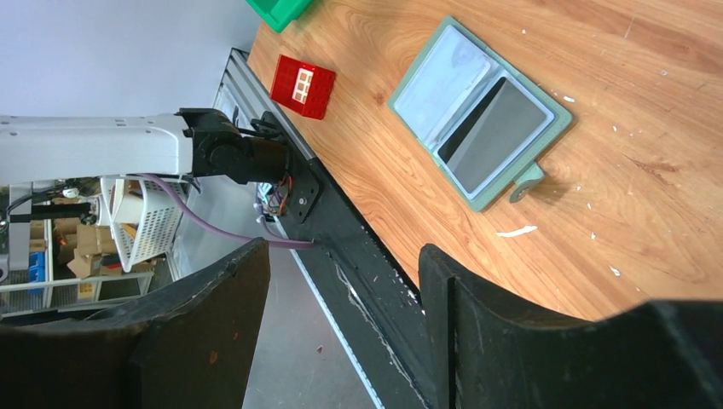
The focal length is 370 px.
> The green tray at (523,174) is the target. Which way does the red block at (302,85) have to move in the image to reach it, right or left?
right
> To get to the red block at (302,85), which way along the depth axis does the green tray at (523,174) move, closer to the camera or farther from it?
farther
